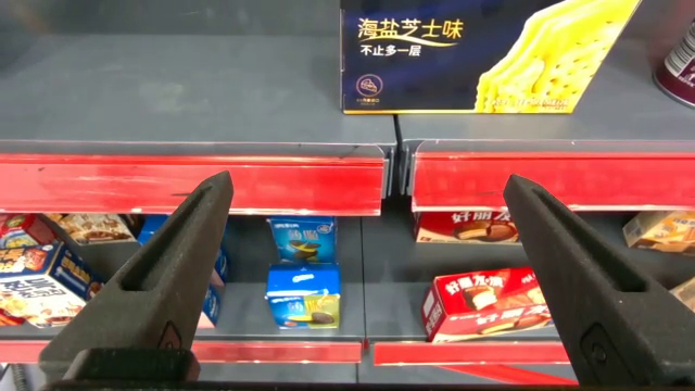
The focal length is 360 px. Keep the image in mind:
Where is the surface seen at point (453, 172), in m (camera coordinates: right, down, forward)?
(0.072, -0.015, 0.235)

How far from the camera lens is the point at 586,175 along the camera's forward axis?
0.771 feet

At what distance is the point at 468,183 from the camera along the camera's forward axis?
240mm

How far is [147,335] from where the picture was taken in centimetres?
6.7

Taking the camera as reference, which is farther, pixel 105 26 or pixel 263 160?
pixel 105 26

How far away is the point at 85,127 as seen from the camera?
0.790ft

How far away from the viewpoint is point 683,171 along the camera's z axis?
0.761 ft

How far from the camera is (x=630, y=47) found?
298 mm

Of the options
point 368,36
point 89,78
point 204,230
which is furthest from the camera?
point 89,78

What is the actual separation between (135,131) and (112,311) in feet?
0.671

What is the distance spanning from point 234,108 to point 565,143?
22.7 centimetres

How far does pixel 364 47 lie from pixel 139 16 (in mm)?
243

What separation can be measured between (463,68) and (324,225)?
33.9cm

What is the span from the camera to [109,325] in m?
0.066

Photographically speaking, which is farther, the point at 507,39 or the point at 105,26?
the point at 105,26

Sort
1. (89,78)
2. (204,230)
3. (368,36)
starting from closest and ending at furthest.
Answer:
(204,230) < (368,36) < (89,78)

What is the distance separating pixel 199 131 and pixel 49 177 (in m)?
0.100

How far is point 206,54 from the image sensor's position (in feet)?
0.968

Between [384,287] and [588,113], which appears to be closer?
[588,113]

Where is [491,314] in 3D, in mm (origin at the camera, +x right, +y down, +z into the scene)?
(200, 164, 485)

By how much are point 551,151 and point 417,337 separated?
1.327 feet

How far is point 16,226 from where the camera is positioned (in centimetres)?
55.4

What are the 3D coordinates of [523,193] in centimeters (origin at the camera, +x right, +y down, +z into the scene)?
(5.6, 0.0, 11.0)
